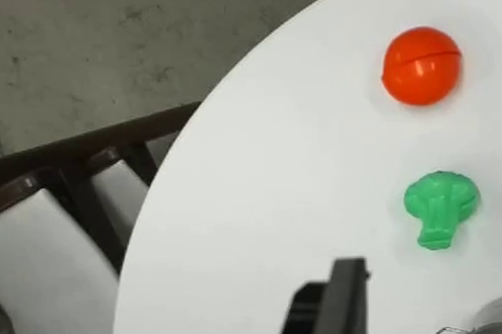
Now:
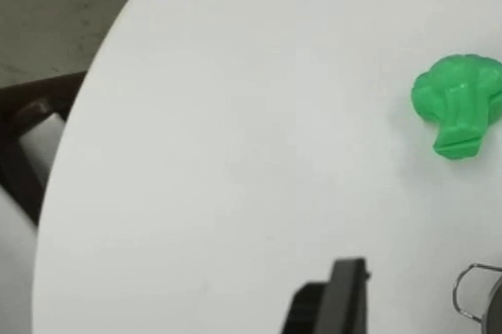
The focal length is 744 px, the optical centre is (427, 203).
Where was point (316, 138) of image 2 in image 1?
[334, 222]
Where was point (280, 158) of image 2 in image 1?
[306, 235]
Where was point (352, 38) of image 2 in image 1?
[362, 152]
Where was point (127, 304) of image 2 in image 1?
out of view
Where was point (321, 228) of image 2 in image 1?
hidden
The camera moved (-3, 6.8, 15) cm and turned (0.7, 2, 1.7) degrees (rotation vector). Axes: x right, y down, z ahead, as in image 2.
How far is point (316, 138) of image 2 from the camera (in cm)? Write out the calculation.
In image 1: (334, 222)
Lens distortion: small
Corrected for the turn = (334, 222) rotated by (-0.7, -2, -1.7) degrees = (308, 234)
Shift in y = 234 - 138 = 96 px
Pixels from centre = 234 - 203 = 31 px
Depth = (focal length * move down - pixels from centre * move ahead) / shift = (744 * 6.8 - 31 * 15) / 96 = (5059.2 - 465) / 96 = 4594.2 / 96 = 47.9 cm
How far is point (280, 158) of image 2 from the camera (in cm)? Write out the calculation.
In image 1: (306, 235)
Lens distortion: small
Corrected for the turn = (306, 235) rotated by (-0.7, -2, -1.7) degrees = (280, 248)
Shift in y = 248 - 158 = 90 px
Pixels from centre = 248 - 203 = 45 px
Depth = (focal length * move down - pixels from centre * move ahead) / shift = (744 * 6.8 - 45 * 15) / 90 = (5059.2 - 675) / 90 = 4384.2 / 90 = 48.7 cm
